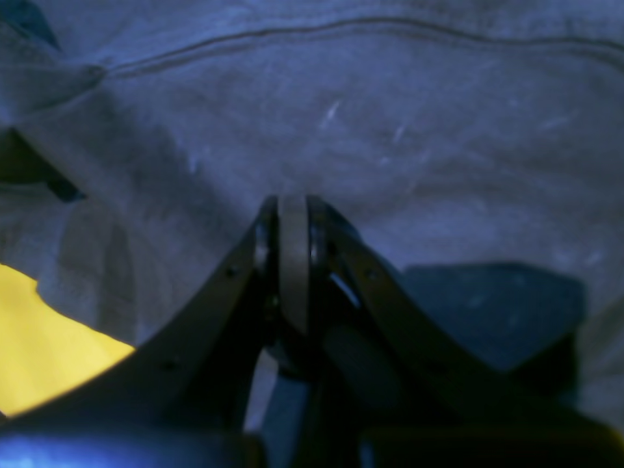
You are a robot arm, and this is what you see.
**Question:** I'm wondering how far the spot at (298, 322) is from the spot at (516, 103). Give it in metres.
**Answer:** 0.092 meters

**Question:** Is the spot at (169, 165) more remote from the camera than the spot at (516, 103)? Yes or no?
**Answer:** yes

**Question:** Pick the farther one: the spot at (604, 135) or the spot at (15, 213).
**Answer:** the spot at (15, 213)

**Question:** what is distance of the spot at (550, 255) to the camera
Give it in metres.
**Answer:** 0.108 meters

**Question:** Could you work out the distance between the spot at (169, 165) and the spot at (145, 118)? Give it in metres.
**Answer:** 0.021 meters

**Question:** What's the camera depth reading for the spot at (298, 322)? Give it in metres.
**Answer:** 0.094 meters

